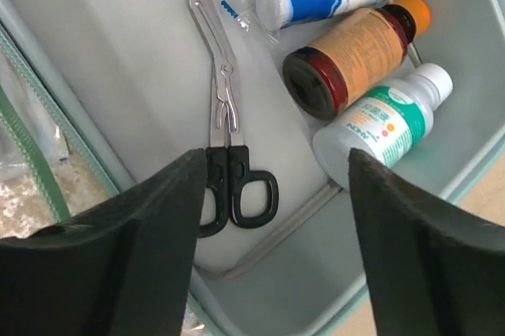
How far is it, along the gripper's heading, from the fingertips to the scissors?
About 3 cm
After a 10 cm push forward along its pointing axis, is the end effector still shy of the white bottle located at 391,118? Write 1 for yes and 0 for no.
0
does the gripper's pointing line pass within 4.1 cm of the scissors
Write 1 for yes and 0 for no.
0
